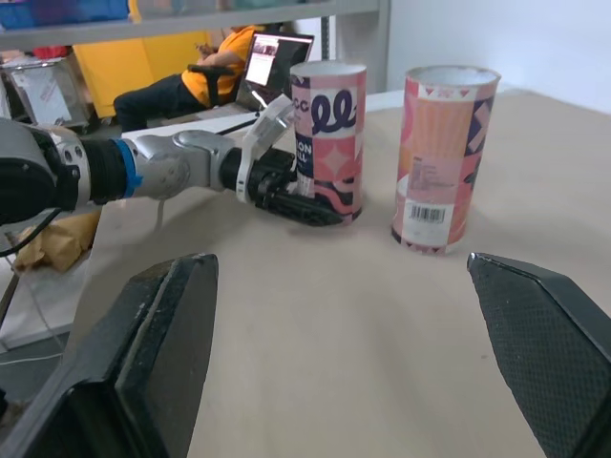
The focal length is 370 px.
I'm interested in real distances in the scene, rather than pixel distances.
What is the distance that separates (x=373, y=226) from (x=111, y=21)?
892 mm

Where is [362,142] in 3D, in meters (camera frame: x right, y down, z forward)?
(0.054, -0.084, 0.356)

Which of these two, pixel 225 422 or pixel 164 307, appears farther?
pixel 225 422

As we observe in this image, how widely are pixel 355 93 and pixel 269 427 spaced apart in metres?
0.262

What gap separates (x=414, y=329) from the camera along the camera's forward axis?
268 mm

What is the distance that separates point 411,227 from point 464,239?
61 millimetres

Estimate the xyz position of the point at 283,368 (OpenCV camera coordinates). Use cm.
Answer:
(-1.5, 9.2, 24.8)

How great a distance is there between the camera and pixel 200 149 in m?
0.401

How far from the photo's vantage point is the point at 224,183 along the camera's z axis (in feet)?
1.354

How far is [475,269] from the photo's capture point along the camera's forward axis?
10.0cm

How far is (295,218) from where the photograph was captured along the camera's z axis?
389 mm

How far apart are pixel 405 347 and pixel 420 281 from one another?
76 millimetres

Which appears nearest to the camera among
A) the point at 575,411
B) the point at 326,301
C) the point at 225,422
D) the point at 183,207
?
the point at 575,411

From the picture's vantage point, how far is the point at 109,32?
2.753 ft

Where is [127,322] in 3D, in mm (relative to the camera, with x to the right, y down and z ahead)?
(-30, 16, 62)

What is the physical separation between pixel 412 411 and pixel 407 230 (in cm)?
16.9

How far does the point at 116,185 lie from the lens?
1.154ft

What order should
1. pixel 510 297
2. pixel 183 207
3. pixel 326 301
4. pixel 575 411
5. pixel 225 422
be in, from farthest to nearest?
1. pixel 183 207
2. pixel 326 301
3. pixel 225 422
4. pixel 510 297
5. pixel 575 411

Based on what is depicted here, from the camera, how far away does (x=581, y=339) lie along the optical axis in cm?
6.2

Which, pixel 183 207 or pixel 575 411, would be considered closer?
pixel 575 411

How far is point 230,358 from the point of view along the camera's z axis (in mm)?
257

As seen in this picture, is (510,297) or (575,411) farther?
(510,297)

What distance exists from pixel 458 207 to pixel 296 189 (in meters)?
0.159
